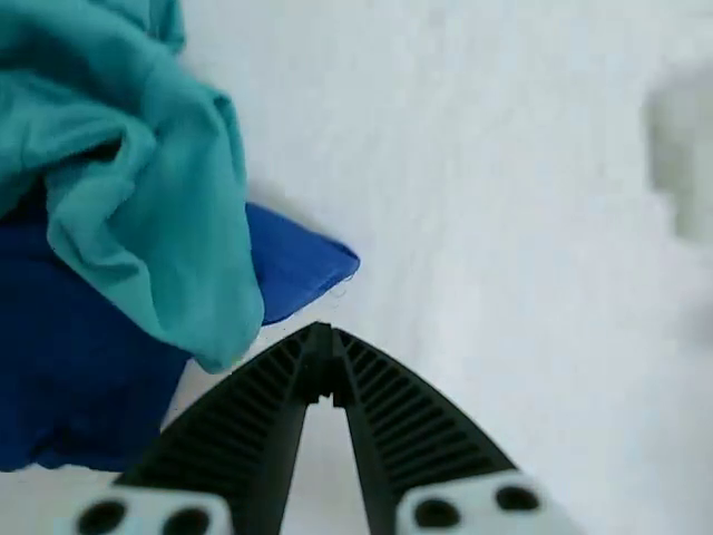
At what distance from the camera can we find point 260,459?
0.283 ft

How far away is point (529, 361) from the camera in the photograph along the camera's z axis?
0.674 ft

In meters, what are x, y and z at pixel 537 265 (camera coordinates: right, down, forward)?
(0.070, -0.001, 0.195)

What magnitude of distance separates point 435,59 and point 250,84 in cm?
6.8

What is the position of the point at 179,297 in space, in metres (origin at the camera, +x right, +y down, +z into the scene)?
(-0.047, 0.008, 0.136)

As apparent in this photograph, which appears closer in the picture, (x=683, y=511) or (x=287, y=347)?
(x=287, y=347)

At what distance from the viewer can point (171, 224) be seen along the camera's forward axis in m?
0.146

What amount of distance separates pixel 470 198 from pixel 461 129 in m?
0.026

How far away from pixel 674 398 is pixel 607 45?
140 millimetres

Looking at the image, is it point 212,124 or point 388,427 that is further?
point 212,124

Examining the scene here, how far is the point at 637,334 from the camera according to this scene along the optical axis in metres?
0.199

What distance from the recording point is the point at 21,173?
138mm

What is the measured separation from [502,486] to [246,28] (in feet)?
0.559

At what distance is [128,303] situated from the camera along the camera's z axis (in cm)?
13.2

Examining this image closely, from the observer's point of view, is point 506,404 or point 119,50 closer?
point 119,50

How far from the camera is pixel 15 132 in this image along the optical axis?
0.134m

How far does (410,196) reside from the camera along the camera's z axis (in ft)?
0.631
